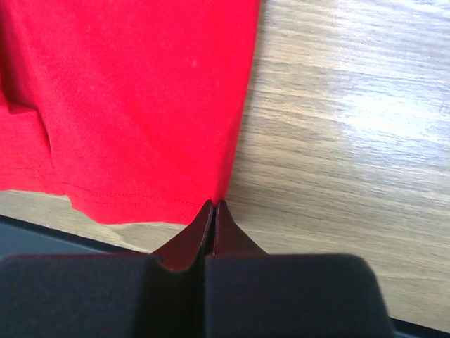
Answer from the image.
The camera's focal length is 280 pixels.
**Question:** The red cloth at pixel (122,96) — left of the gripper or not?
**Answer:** yes

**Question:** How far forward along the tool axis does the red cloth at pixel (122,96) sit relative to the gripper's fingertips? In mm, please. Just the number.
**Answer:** 43

